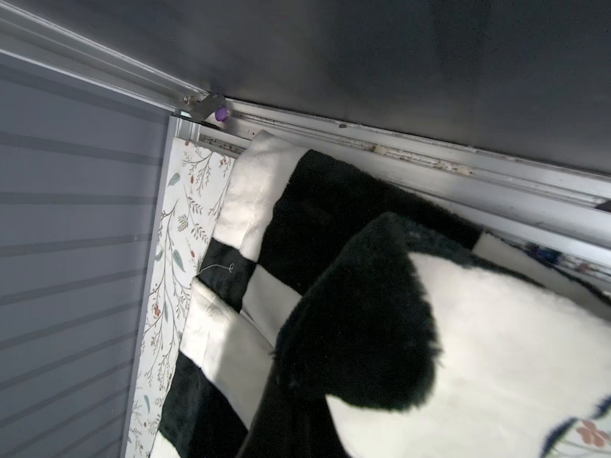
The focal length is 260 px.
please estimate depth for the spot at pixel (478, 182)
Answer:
0.204 m
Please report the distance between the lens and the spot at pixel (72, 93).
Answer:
0.247 m
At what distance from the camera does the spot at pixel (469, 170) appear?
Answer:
0.211 m
